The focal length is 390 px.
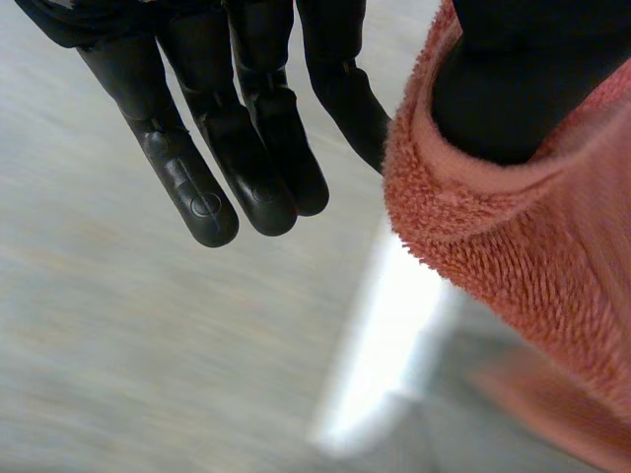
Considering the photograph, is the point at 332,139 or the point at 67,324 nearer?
the point at 67,324

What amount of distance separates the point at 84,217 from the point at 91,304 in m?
0.116

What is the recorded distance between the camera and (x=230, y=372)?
0.558 m

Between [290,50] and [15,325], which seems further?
[290,50]

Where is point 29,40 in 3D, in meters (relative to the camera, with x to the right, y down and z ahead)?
(-0.363, -0.252, 0.485)

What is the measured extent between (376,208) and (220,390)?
36.0 cm

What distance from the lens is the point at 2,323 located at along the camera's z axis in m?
0.479

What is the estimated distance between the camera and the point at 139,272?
0.523 metres

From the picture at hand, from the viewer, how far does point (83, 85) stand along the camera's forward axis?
1.649ft

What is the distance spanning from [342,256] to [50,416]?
1.465 feet

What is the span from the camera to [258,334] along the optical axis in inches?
22.35

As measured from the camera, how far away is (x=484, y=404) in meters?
0.291

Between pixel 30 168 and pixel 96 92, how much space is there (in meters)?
0.128

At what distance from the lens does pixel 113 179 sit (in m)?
0.513

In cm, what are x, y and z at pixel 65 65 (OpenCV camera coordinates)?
(-32.5, -22.6, 49.7)

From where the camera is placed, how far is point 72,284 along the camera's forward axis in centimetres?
50.0

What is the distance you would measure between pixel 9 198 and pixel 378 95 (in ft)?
1.755

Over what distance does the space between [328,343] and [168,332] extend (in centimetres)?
23.5

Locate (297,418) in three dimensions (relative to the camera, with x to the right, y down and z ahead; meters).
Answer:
(-0.029, 0.272, 0.586)

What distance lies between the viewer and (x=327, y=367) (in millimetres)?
598

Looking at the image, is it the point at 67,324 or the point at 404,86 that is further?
the point at 404,86
